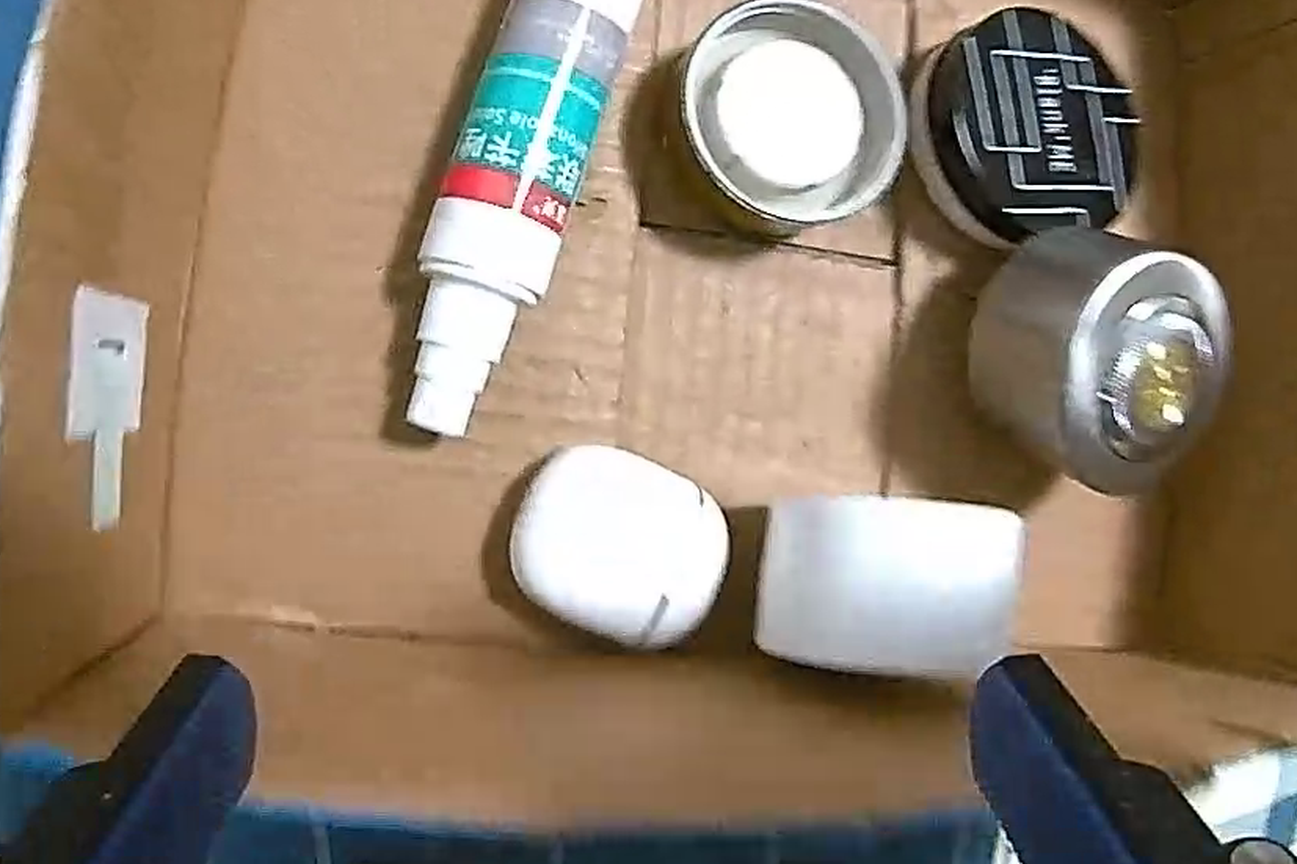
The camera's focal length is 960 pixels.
<question>What is the direct line distance between the black round tin seen at (x=1031, y=119) and the white spray bottle seen at (x=516, y=173) (millimeters)? Reply in plain English.</question>
<answer>That's roughly 151 mm.</answer>
<question>What is the direct line distance between the silver cylinder seen at (x=1095, y=355) and the silver tin seen at (x=791, y=110) (millimeters)? Reply in plain English.</question>
<answer>That's roughly 103 mm.</answer>
<question>What is the direct line distance between the white egg-shaped case seen at (x=615, y=549) and the white jar seen at (x=890, y=579) (millimeters)? Reply in plain English.</question>
<answer>That's roughly 67 mm.</answer>
